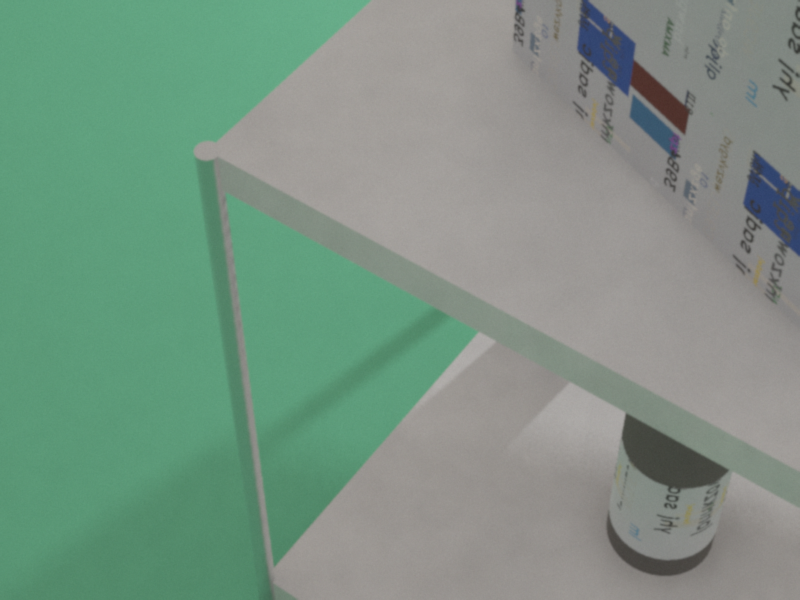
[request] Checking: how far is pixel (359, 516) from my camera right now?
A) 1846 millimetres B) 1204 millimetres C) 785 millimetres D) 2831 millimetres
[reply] C)
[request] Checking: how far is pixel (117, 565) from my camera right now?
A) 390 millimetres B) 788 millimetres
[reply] B)
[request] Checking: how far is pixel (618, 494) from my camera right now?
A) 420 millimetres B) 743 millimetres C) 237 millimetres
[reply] B)
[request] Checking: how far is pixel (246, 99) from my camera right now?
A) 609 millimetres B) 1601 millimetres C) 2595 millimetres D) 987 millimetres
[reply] D)
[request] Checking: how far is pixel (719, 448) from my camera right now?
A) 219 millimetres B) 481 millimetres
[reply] B)
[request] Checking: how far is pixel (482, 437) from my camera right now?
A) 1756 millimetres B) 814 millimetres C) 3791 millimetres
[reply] B)
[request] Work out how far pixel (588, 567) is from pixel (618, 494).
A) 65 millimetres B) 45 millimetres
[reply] B)
